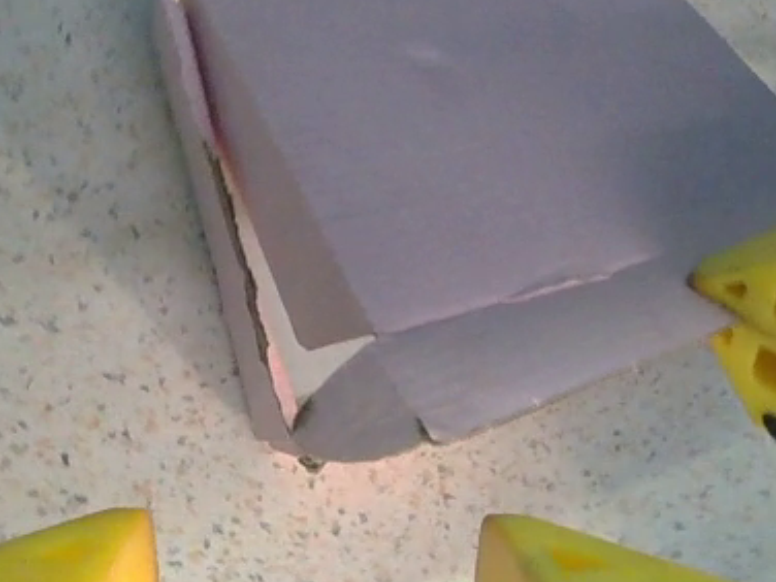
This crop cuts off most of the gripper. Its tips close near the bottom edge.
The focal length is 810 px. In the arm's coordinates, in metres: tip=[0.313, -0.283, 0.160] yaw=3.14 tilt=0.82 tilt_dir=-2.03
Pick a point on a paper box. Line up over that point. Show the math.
Paper box: pixel (467, 159)
Spot straight below the gripper: (92, 498)
Error right in the image ≈ 0.078 m
Error up in the image ≈ 0.087 m
Image right, in the arm's axes = (cos(yaw), sin(yaw)) = (cos(3.14), sin(3.14)) = (-1.000, 0.002)
Image up, in the arm's axes = (-sin(yaw), cos(yaw)) = (-0.002, -1.000)
Move = error right · image right + error up · image up = 0.078 · (-1.000, 0.002) + 0.087 · (-0.002, -1.000) = (-0.078, -0.087) m
Target = tip + move = (0.313, -0.283) + (-0.078, -0.087) = (0.235, -0.370) m
Distance to move = √((-0.078)² + (-0.087)²) = 0.117 m
Already lined up (within 0.02 m)? 0.117 ≥ 0.02, so no
